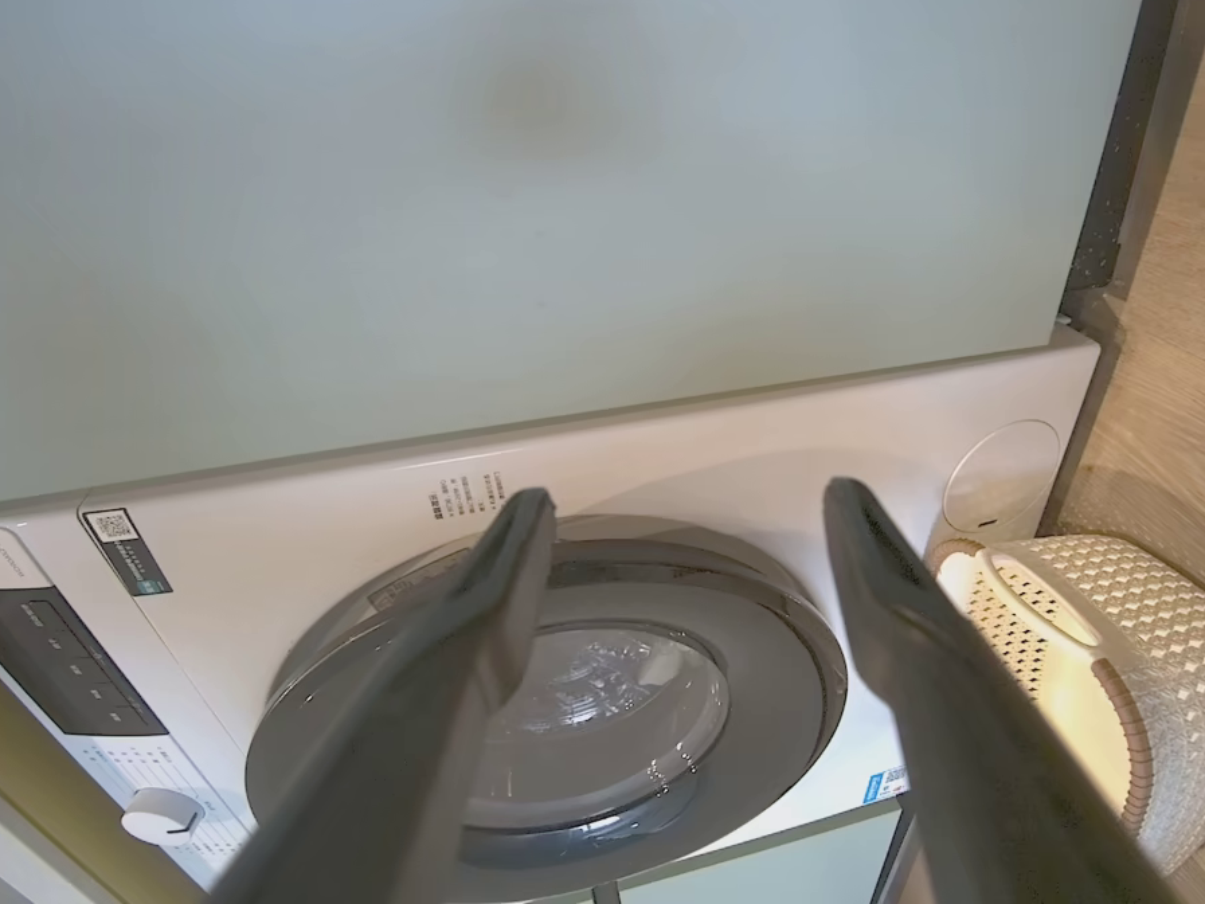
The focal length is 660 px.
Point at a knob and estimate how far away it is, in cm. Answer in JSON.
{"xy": [160, 816], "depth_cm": 47.0}
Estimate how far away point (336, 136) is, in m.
0.30
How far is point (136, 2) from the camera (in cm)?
25.6
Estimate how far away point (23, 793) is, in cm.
41.4
